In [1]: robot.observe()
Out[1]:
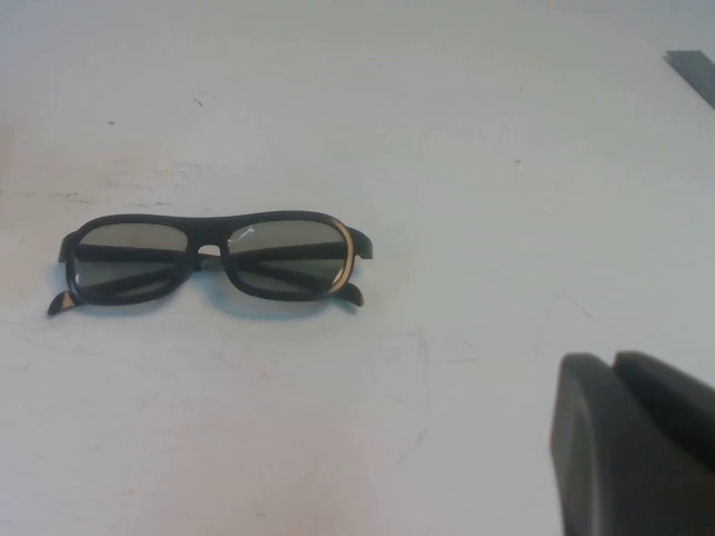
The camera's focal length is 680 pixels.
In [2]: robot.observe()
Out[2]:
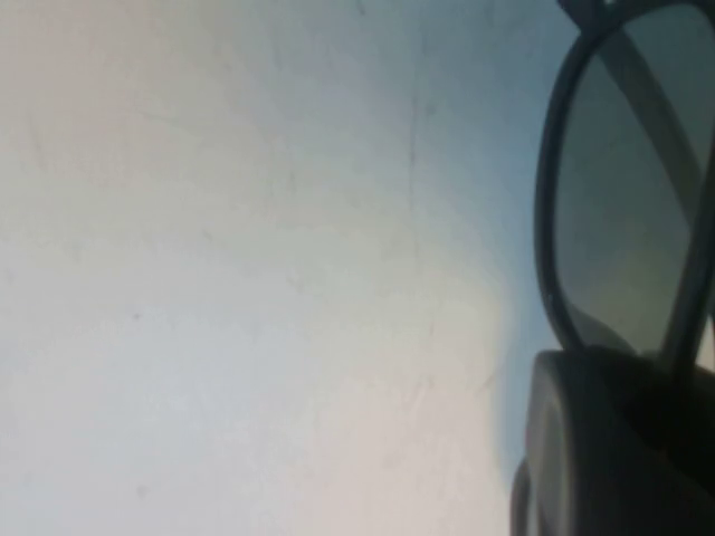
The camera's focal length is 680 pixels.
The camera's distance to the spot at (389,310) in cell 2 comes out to 16.1 centimetres.
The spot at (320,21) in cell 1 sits 64.0 centimetres from the camera.
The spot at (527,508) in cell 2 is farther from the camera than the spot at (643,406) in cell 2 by 6.4 centimetres.
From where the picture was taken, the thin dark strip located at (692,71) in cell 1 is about 56.6 centimetres away.
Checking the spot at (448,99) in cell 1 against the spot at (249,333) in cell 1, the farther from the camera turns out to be the spot at (448,99) in cell 1.
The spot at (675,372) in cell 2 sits 10.8 centimetres from the camera.
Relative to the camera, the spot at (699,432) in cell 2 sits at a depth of 9.4 centimetres.
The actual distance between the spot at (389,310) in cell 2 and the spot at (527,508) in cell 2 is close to 6.3 centimetres.
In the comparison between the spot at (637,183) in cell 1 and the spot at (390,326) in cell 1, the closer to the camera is the spot at (390,326) in cell 1.
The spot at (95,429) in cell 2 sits 17.4 centimetres from the camera.
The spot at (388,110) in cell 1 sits 51.1 centimetres from the camera.
